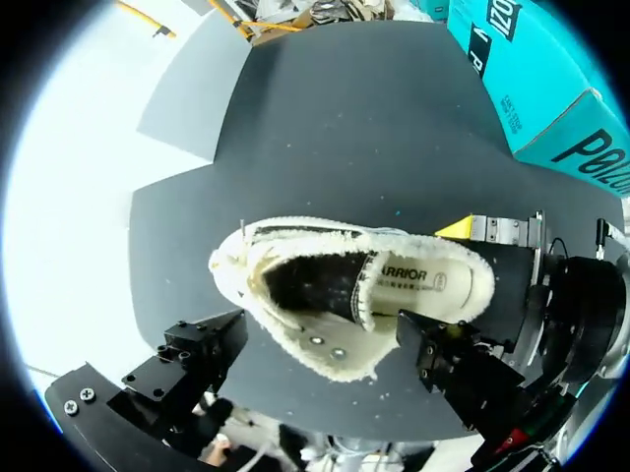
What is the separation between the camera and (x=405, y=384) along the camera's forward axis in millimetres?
179

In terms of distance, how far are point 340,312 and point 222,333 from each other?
0.262 ft

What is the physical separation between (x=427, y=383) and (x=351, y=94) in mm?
279

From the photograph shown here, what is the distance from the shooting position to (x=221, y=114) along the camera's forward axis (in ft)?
0.86

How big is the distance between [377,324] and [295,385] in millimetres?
161

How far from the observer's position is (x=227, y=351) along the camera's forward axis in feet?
0.24

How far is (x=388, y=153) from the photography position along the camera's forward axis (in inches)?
7.65

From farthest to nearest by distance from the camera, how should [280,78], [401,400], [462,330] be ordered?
[280,78] → [401,400] → [462,330]

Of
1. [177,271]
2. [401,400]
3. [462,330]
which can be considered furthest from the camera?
[177,271]

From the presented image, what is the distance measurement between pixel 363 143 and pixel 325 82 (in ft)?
0.38

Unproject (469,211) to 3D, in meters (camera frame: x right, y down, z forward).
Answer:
(0.147, -0.030, 0.167)

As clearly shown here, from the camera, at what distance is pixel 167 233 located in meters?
0.30

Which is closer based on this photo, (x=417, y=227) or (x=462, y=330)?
(x=462, y=330)

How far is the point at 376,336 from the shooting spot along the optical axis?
5.02 inches

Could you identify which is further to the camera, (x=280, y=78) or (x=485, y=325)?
(x=280, y=78)

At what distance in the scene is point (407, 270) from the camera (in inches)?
6.59

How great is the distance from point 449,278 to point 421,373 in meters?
0.11

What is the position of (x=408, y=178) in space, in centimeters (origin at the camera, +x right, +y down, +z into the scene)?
(8.7, -6.3, 18.8)

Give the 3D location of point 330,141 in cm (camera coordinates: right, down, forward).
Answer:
(1.0, -11.3, 21.4)

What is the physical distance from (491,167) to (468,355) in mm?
206

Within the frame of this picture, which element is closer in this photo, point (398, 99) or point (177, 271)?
point (398, 99)

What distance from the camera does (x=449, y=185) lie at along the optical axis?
0.17 m

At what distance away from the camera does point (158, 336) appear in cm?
33.0
